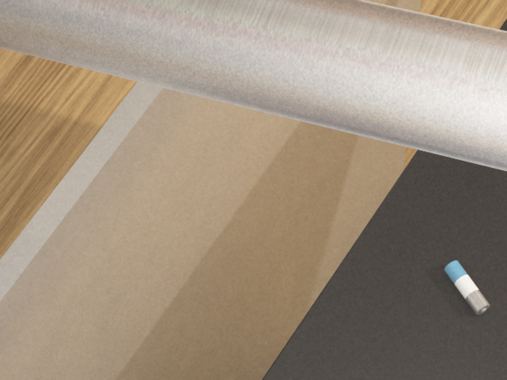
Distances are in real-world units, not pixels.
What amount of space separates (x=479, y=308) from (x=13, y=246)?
0.433 metres

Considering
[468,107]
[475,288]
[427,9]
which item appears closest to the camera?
[468,107]

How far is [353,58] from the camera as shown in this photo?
3.144ft

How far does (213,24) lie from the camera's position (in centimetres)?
98.3

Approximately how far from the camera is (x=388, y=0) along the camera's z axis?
6.076 ft

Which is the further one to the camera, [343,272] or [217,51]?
[343,272]

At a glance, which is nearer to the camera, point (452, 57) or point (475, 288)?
point (452, 57)

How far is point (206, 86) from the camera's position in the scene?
1000 mm

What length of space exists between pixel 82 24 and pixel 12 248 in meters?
0.365

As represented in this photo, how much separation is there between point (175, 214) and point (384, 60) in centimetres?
64.9

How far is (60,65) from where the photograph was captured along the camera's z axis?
2.533m

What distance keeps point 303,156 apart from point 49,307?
50.8 centimetres

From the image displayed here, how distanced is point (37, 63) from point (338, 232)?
59.1 centimetres

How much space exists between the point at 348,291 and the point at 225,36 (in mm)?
629

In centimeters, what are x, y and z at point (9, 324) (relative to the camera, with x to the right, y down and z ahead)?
(-18.4, 10.1, 135.8)

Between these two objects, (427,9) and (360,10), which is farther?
(427,9)

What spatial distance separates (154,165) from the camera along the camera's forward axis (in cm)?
147.0

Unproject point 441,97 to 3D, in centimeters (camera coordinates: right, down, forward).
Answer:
(9.8, -4.8, 94.3)

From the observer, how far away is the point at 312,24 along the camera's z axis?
969 millimetres

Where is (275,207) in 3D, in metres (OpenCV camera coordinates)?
(0.022, 0.018, 1.859)

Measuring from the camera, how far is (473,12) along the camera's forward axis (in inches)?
100.60

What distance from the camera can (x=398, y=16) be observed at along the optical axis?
3.178 feet

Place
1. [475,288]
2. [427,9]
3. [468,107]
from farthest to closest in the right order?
[427,9]
[475,288]
[468,107]
